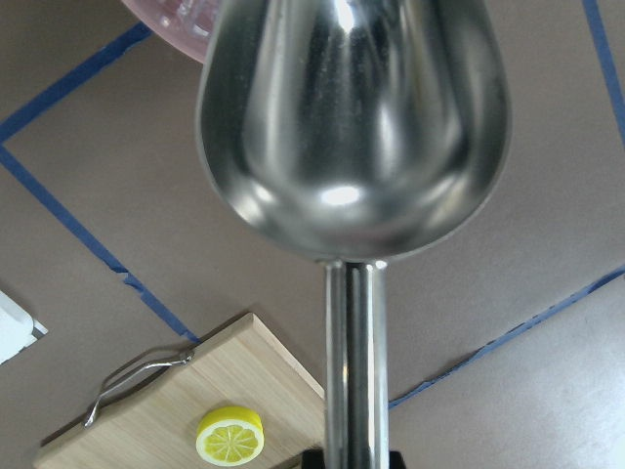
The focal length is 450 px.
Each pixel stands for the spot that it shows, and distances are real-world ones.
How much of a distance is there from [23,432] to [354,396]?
41.6cm

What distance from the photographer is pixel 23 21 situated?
0.270 meters

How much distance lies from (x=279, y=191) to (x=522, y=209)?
317 mm

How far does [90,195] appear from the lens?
32.1 centimetres

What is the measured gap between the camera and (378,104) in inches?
4.95

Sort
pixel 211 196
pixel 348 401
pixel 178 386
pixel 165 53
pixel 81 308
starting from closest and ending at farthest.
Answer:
pixel 348 401
pixel 165 53
pixel 211 196
pixel 81 308
pixel 178 386

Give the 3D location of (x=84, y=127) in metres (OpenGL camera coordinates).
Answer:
(-0.153, 0.070, -0.301)

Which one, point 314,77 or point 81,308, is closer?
point 314,77

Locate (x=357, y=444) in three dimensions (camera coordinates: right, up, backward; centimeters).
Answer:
(1.1, -5.3, -11.3)

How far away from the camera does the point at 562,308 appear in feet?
1.444

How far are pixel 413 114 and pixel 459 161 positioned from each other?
0.019 m

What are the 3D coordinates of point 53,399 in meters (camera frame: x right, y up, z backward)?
(-0.225, -0.144, -0.389)

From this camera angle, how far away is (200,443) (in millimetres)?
394

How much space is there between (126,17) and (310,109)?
0.214 metres

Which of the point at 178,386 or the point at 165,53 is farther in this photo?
the point at 178,386

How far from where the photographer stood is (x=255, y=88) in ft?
0.424

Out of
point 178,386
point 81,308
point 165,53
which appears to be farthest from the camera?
point 178,386

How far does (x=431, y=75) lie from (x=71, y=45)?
24.8 cm

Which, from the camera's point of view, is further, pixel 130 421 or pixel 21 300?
pixel 130 421

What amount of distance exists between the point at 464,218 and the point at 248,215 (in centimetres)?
6.5

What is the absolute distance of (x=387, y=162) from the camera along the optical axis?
126mm

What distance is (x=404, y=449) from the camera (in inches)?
19.31

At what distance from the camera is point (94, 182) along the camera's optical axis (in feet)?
1.041
